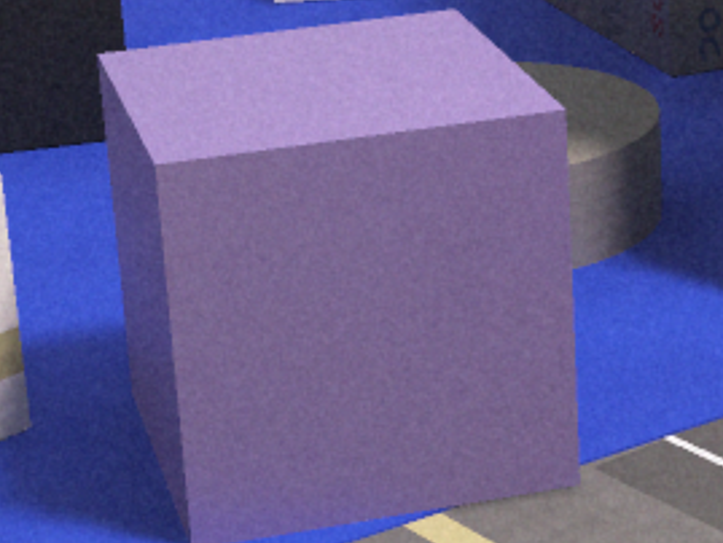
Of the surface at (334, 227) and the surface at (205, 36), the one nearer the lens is the surface at (334, 227).
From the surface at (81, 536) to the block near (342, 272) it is 5.3 centimetres.
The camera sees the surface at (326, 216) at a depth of 32.9 centimetres.
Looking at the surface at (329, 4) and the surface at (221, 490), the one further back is the surface at (329, 4).
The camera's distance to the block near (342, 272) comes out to 33.2 centimetres.
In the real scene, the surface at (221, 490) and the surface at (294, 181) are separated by 4.4 centimetres, point to point.
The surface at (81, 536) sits 34.7 centimetres from the camera.
